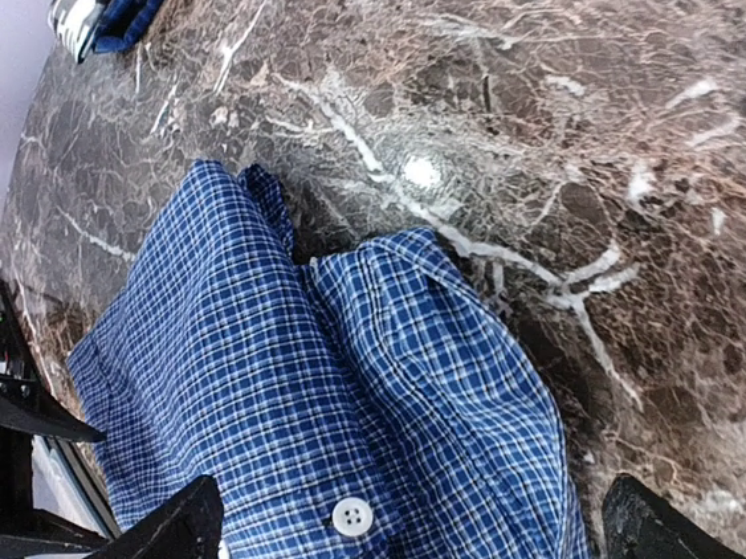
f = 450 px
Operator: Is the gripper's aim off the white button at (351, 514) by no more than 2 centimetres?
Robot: no
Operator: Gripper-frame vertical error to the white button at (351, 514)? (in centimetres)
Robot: For the arm to point straight at the white button at (351, 514), its up/down shift in the end effector's frame is 3 centimetres down.
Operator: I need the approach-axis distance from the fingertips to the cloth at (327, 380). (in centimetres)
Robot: The axial distance from the jaws to the cloth at (327, 380) is 6 centimetres.
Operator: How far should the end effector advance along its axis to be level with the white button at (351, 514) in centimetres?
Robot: Only counting the approach direction, the white button at (351, 514) is forward of the fingertip plane by 2 centimetres.
